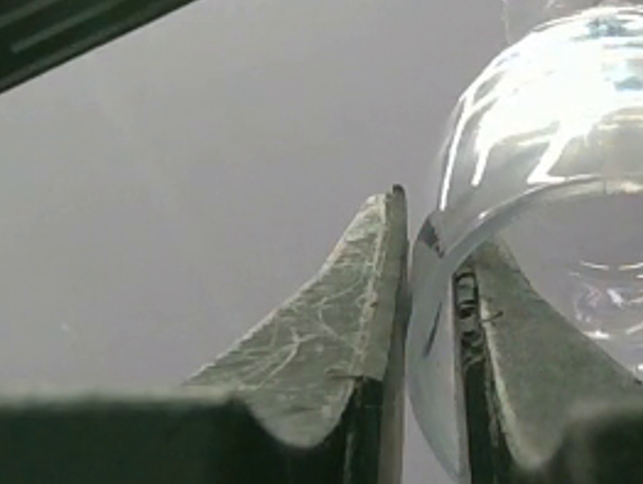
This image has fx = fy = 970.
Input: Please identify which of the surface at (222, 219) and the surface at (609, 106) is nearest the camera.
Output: The surface at (609, 106).
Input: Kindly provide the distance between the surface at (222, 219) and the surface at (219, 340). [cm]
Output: 10 centimetres.
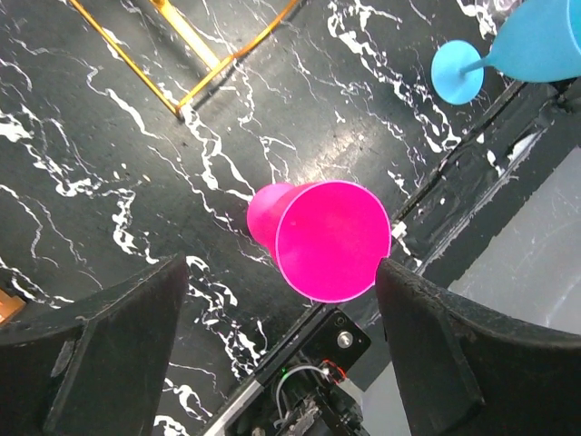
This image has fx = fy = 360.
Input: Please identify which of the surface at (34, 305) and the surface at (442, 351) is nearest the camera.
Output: The surface at (442, 351).
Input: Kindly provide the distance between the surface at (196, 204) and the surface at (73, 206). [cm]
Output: 12 centimetres.
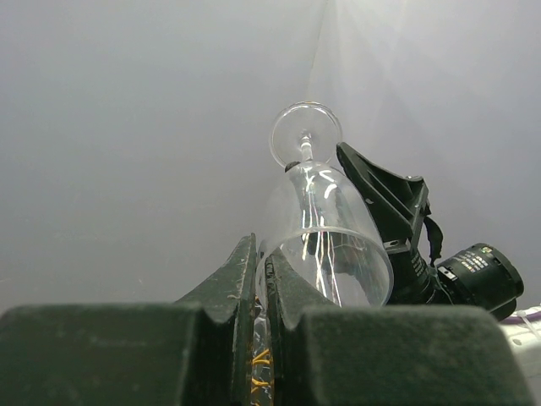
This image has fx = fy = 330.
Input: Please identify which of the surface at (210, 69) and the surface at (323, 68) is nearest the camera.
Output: The surface at (210, 69).
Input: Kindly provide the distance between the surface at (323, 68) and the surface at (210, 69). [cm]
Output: 35 centimetres.
